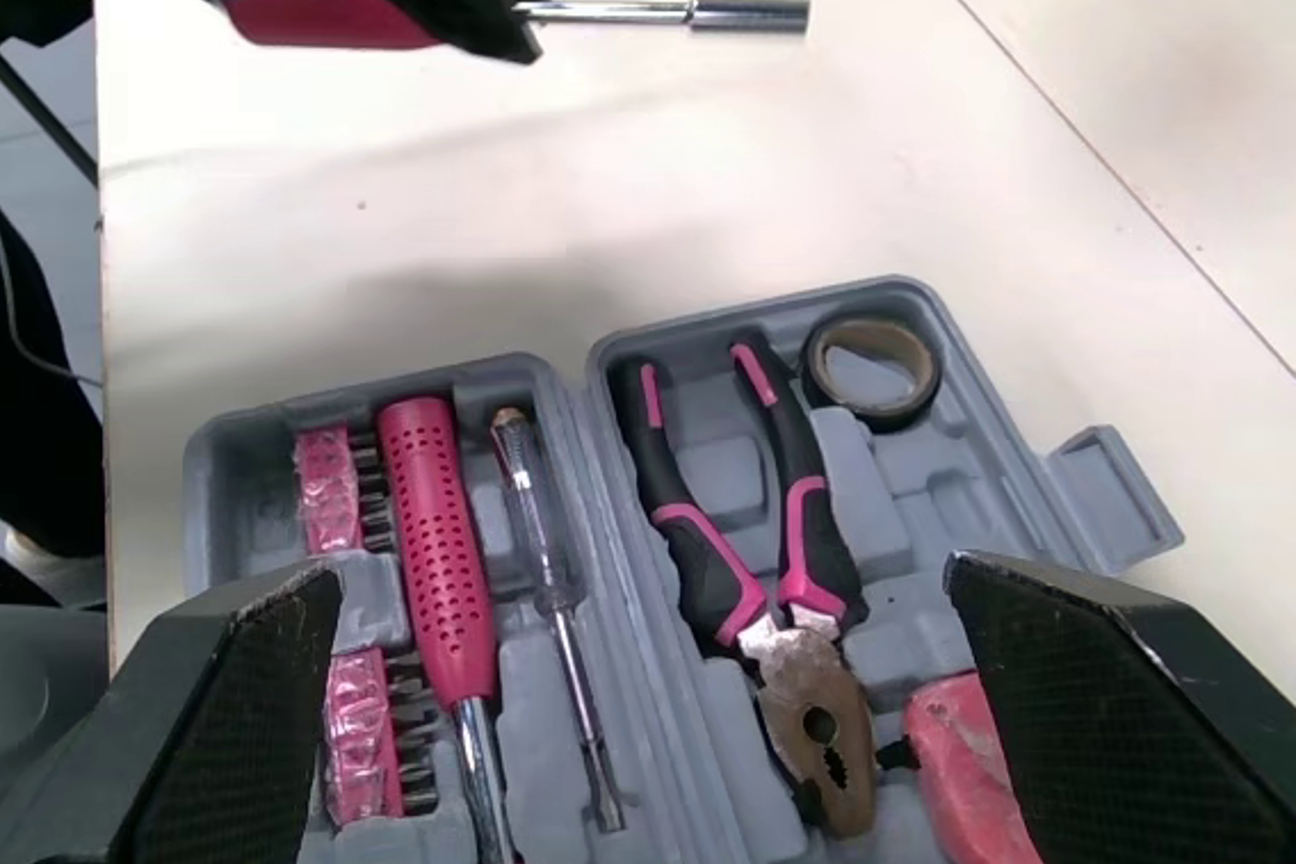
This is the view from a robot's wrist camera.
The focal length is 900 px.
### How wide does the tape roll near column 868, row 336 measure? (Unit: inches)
about 1.6 in

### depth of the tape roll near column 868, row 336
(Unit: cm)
about 29.3 cm

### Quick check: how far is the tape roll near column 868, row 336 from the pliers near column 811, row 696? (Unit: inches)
about 5.0 in

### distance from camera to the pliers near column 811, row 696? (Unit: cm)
about 22.9 cm

